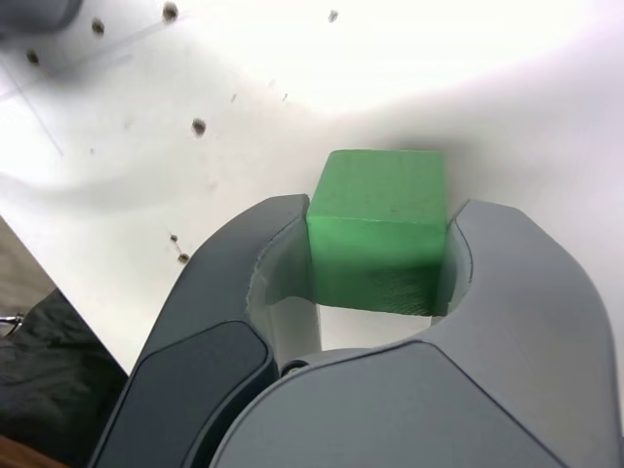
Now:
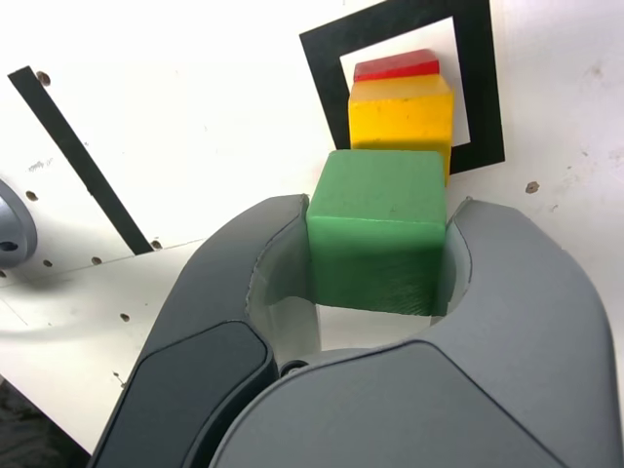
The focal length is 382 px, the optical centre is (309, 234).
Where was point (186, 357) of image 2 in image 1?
on the gripper
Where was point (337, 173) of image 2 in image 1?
moved
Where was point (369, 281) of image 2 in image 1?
moved
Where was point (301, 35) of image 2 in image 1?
out of view
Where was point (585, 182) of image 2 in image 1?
out of view
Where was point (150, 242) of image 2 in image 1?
out of view
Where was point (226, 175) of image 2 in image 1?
out of view
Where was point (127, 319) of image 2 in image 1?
[202, 131]
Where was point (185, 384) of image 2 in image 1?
on the gripper
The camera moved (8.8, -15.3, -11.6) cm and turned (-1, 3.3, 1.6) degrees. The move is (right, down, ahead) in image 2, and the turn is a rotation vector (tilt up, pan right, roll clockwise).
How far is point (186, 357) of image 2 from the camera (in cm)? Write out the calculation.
Match in image 1: it moves with the camera, so can't triangulate
Depth ≈ 7.0 cm
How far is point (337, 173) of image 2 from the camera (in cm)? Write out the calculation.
Match in image 1: it moved, so can't triangulate
Depth ≈ 12.1 cm
